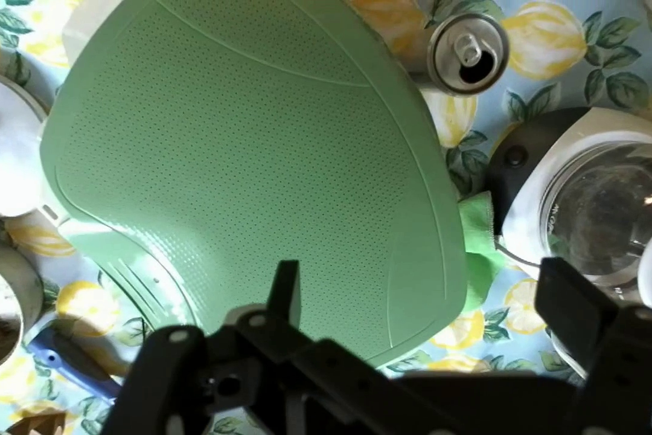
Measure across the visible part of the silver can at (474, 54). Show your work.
Physical size ≈ 5.8 cm
Edge pixels: (427, 54), (508, 54)
Size in pixels = 508 - 427 = 81 px
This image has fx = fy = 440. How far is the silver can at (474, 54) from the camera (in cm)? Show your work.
Distance = focal length × physical size / size in pixels = 440 × 5.8 / 81 = 31.5 cm
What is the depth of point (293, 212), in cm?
24.6
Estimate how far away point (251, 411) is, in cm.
11.4
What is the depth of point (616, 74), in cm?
44.6
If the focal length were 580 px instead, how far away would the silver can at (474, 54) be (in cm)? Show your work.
Distance = focal length × physical size / size in pixels = 580 × 5.8 / 81 = 41.5 cm
